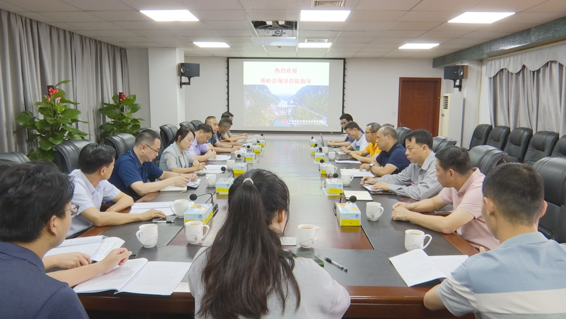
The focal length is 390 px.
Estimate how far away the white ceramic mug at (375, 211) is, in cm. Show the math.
Endpoints: (374, 201), (374, 220)
Real size ≈ 10.5 cm
Size in the image = 220 - 201 = 19 px
Distance = focal length * real size / size in the image = 390 * 10.5 / 19 = 215.5 cm
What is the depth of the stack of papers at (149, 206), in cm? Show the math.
Endpoints: (130, 208), (173, 208)
Real size ≈ 25.7 cm
Size in the image = 173 - 130 = 43 px
Distance = focal length * real size / size in the image = 390 * 25.7 / 43 = 233.1 cm
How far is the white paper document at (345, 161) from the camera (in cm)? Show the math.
Endpoints: (334, 161), (360, 161)
Real size ≈ 29.4 cm
Size in the image = 360 - 334 = 26 px
Distance = focal length * real size / size in the image = 390 * 29.4 / 26 = 441.0 cm
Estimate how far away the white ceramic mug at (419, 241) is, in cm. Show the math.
Endpoints: (404, 238), (432, 238)
Real size ≈ 12.4 cm
Size in the image = 432 - 404 = 28 px
Distance = focal length * real size / size in the image = 390 * 12.4 / 28 = 172.7 cm
